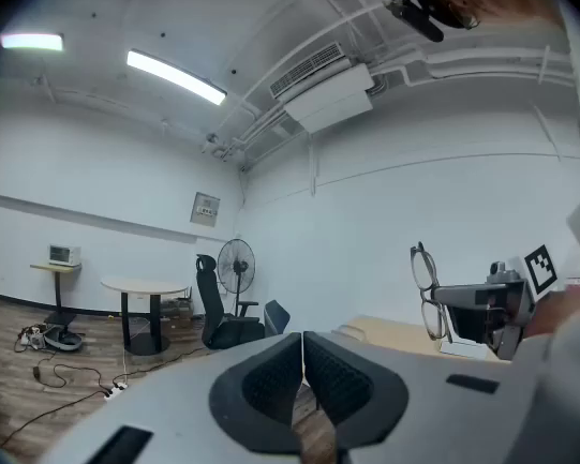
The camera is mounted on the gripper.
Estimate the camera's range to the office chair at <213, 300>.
1.324 m
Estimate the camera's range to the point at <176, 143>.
2.409 m
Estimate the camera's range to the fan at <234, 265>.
2.292 m
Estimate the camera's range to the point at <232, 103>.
1.994 m
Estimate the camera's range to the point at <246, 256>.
2.267 m
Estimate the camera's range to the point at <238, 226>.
3.225 m
